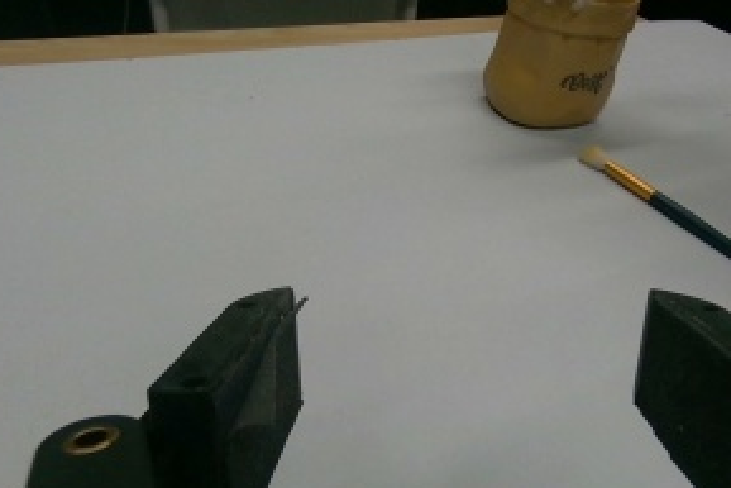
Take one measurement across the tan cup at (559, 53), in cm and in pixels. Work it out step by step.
Real span ≈ 7.5 cm
Opposite edges: (500, 33), (612, 72)
Span in the image = √((612 − 500)² + (72 − 33)²) = 119 px
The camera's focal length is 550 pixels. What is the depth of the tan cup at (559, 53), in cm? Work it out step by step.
Depth = focal length × real span / span in the image = 550 × 7.5 / 119 = 34.7 cm
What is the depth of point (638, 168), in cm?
34.5
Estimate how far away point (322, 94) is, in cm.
36.0
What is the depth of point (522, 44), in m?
0.335
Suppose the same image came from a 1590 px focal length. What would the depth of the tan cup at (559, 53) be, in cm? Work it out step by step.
Depth = focal length × real span / span in the image = 1590 × 7.5 / 119 = 100.2 cm
